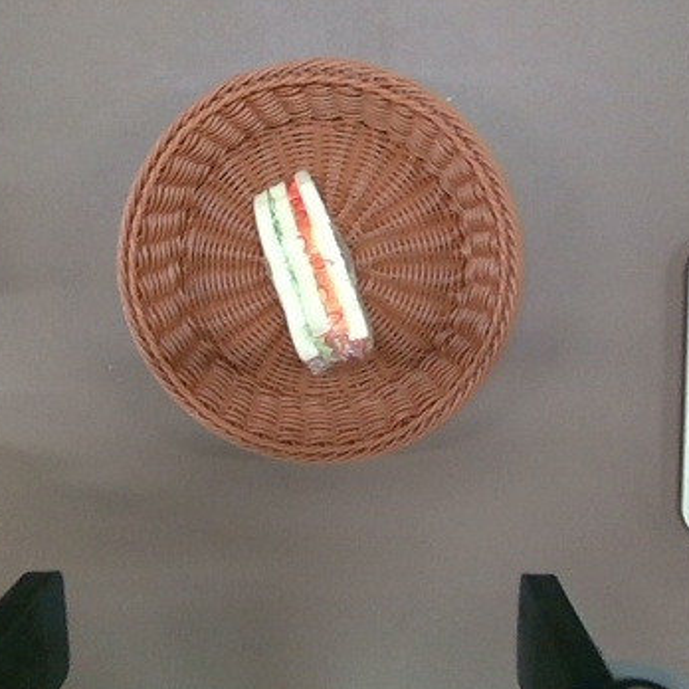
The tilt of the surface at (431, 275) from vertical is 89°.
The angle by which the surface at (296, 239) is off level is 43°.
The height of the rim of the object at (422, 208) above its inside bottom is 4.4 cm.
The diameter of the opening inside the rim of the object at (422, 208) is 27.5 cm.
